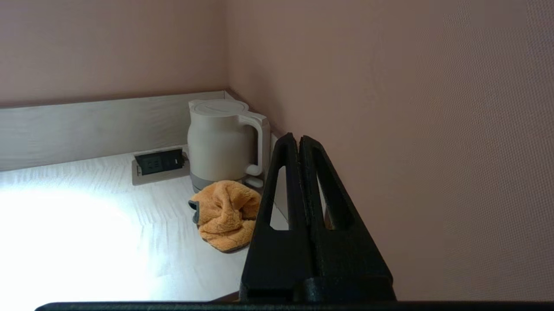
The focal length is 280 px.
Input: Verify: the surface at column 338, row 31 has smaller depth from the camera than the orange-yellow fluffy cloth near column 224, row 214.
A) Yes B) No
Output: A
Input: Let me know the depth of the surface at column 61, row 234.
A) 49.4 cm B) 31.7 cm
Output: A
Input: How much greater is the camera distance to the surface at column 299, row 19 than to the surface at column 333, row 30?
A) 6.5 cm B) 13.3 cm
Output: A
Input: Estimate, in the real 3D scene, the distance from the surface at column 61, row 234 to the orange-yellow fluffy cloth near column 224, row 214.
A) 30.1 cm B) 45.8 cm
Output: A
